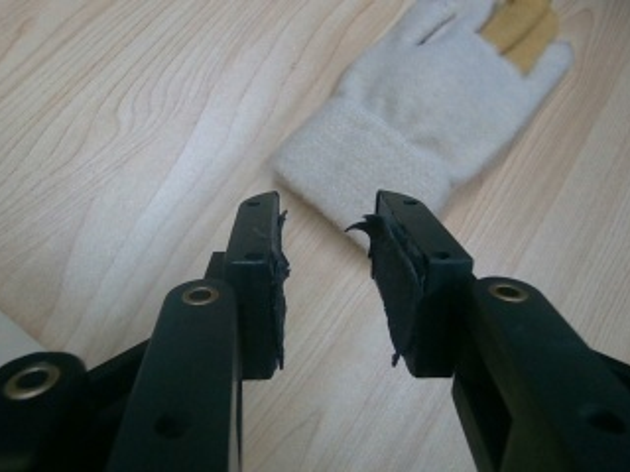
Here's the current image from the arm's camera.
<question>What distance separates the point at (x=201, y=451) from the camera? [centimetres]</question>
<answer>4.7 cm from the camera.</answer>
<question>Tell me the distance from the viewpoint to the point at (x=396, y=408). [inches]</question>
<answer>It's roughly 6.9 in from the lens.</answer>
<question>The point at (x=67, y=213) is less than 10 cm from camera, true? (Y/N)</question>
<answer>N</answer>
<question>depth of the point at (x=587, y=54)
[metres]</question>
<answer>0.266 m or so.</answer>
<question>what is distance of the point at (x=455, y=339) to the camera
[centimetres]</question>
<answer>It's 8.3 cm away.</answer>
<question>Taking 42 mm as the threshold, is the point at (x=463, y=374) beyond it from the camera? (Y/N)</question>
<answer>Y</answer>
